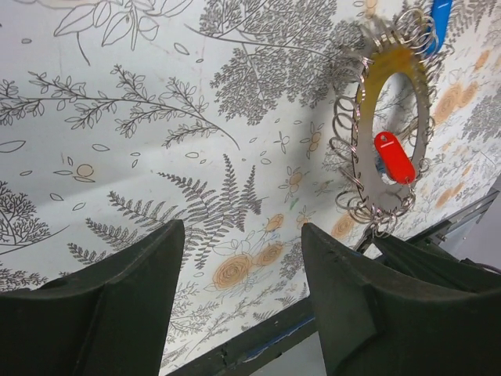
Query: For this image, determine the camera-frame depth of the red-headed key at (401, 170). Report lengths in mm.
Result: Its depth is about 249 millimetres.
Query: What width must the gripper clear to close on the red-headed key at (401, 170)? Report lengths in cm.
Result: It measures about 1.9 centimetres.
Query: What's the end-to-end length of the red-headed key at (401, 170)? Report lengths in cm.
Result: 4.8 centimetres or so.
